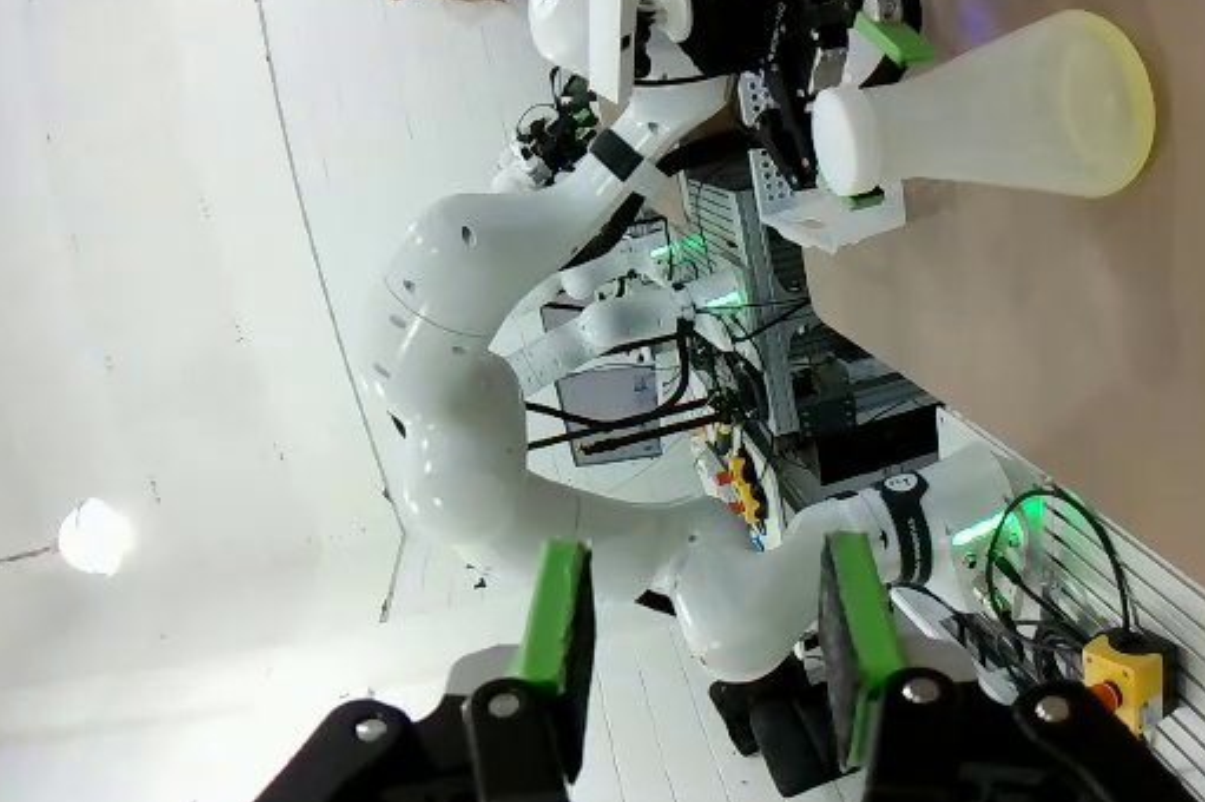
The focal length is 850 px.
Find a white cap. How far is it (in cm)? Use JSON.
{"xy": [845, 133], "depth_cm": 38.4}
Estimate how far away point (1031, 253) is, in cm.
54.0
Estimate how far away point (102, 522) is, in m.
3.967
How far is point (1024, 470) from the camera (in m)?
0.863
